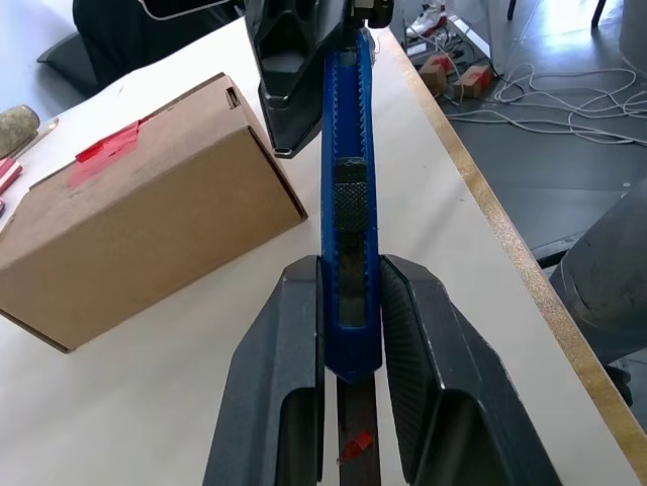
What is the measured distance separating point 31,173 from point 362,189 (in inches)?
25.04

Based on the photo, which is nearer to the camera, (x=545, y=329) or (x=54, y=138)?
(x=545, y=329)

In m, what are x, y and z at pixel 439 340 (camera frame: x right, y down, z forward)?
(0.019, 0.016, 0.064)

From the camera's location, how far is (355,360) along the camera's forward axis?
0.09 metres

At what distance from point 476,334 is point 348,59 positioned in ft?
0.29

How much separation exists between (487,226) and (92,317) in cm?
20.5

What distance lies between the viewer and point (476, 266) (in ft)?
0.50

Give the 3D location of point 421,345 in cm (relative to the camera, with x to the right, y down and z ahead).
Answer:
(1.6, 1.7, 6.5)

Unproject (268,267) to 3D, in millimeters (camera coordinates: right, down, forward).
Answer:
(-26, 12, 206)

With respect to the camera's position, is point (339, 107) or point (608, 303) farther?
point (608, 303)

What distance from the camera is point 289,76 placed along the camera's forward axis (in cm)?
12.2

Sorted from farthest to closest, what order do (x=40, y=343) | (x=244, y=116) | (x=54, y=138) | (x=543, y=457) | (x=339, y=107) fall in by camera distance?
(x=54, y=138)
(x=40, y=343)
(x=244, y=116)
(x=339, y=107)
(x=543, y=457)

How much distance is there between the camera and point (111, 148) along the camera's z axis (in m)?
0.24

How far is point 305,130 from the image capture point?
0.458 feet

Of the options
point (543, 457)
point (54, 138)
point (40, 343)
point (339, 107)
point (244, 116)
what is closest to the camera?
point (543, 457)

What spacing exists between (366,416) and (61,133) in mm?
791

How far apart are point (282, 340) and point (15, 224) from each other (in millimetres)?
221

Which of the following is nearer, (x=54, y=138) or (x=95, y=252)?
(x=95, y=252)

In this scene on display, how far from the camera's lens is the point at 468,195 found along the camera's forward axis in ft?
0.59

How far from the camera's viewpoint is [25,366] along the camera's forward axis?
0.806 ft

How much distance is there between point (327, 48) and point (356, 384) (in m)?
0.10

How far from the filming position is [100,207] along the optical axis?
7.29 inches

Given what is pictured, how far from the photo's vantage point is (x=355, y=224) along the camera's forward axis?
97mm
